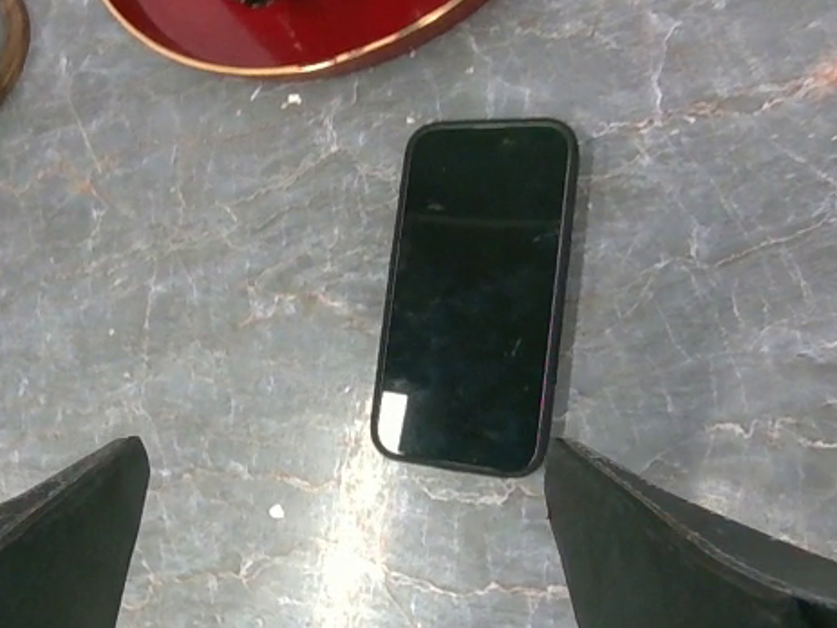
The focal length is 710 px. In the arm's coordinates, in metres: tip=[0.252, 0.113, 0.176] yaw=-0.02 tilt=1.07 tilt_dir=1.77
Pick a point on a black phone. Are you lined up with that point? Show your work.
Black phone: at (470, 335)
Where the gripper would land if lowered straight down: (488, 460)
Offset right in the image: about -0.005 m
Offset up in the image: about 0.051 m
Image right, in the arm's axes = (cos(yaw), sin(yaw)) = (cos(-0.02), sin(-0.02)) = (1.000, -0.020)
Image up, in the arm's axes = (-sin(yaw), cos(yaw)) = (0.020, 1.000)
Move = offset right * image right + offset up * image up = -0.005 * (1.000, -0.020) + 0.051 * (0.020, 1.000) = (-0.004, 0.051) m
New position = tip + move = (0.252, 0.113) + (-0.004, 0.051) = (0.248, 0.164) m
Length of the move = sqrt((-0.004)^2 + 0.051^2) = 0.051 m
Lined up (within 0.02 m)? 0.051 >= 0.02, so no
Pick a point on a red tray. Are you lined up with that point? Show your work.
Red tray: at (369, 2)
Where the gripper would land if lowered straight down: (488, 460)
Offset right in the image: about -0.046 m
Offset up in the image: about 0.216 m
Image right, in the arm's axes = (cos(yaw), sin(yaw)) = (cos(-0.02), sin(-0.02)) = (1.000, -0.020)
Image up, in the arm's axes = (-sin(yaw), cos(yaw)) = (0.020, 1.000)
Move = offset right * image right + offset up * image up = -0.046 * (1.000, -0.020) + 0.216 * (0.020, 1.000) = (-0.042, 0.217) m
New position = tip + move = (0.252, 0.113) + (-0.042, 0.217) = (0.210, 0.330) m
Length of the move = sqrt((-0.042)^2 + 0.217^2) = 0.221 m
Lined up (within 0.02 m)? 0.221 >= 0.02, so no
